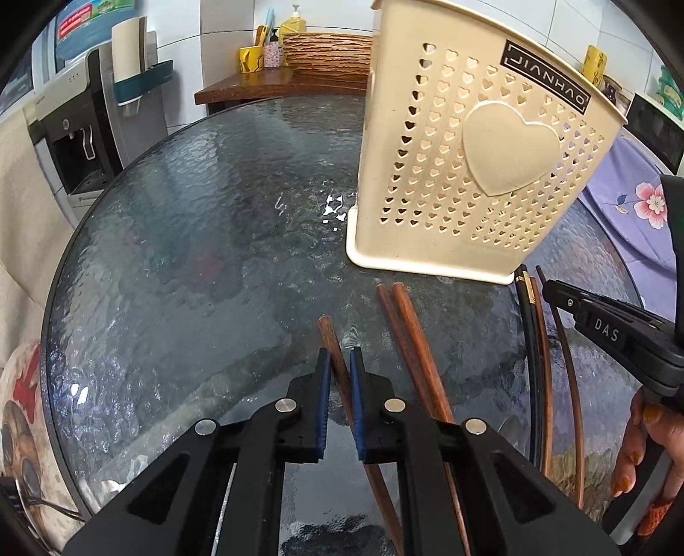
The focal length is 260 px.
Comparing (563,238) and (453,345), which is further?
(563,238)

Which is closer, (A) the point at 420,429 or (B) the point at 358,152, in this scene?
(A) the point at 420,429

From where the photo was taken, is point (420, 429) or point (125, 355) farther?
point (125, 355)

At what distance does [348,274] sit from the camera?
0.552ft

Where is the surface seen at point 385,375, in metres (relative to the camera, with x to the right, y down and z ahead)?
(0.023, 0.046, 0.132)

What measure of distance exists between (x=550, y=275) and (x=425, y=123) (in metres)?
0.204

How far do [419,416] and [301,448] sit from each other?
37 millimetres

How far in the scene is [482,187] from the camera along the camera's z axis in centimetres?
11.2

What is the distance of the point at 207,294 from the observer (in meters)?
0.149

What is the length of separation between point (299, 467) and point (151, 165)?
1.162ft

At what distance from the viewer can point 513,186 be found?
10.7 centimetres

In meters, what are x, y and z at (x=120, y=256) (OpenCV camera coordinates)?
(-0.183, -0.026, 0.158)

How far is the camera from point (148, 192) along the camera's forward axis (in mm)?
207

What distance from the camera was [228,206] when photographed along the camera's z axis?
0.198 metres

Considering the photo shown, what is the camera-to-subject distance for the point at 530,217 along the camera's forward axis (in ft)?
0.405

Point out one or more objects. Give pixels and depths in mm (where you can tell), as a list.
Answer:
- round glass table (193, 235)
- cream perforated utensil holder (483, 171): 104 mm
- water dispenser (73, 128)
- single brown chopstick (327, 332): 141 mm

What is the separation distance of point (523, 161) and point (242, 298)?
172mm

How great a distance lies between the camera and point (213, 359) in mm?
126
